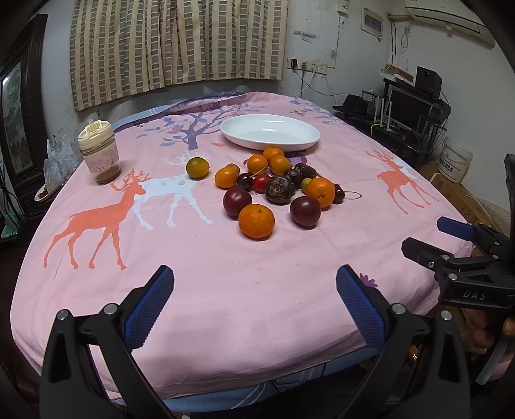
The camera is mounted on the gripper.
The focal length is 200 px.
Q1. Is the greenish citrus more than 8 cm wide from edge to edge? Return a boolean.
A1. false

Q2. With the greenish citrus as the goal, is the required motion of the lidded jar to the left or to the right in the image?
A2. right

